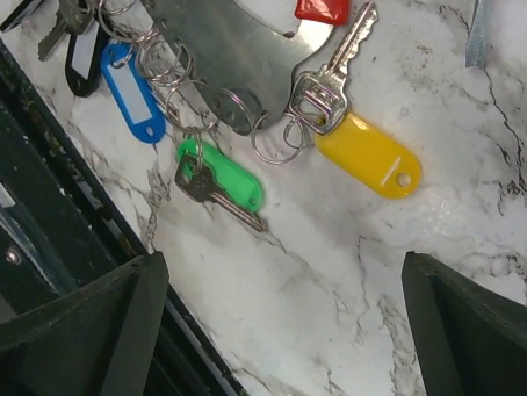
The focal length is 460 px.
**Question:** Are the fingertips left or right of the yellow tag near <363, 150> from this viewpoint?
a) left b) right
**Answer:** a)

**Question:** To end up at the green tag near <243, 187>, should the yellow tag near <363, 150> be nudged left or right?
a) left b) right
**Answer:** a)

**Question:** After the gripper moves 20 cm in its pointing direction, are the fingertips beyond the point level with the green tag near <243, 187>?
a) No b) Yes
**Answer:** b)

